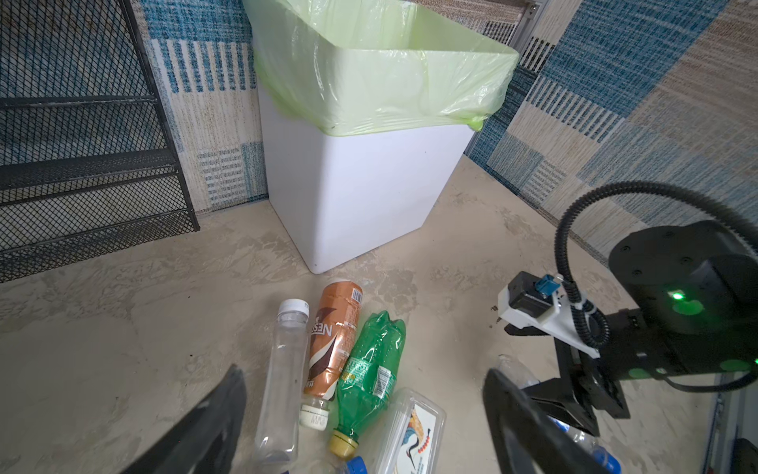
Gripper direction (vertical, image) to get away from the bin at (383, 84): down.
Sliding the bin at (383, 84) over to the green bottle would move it in the image in this vertical direction: down.
to line up with the gripper, the bin at (383, 84) should go in the frame to the left.
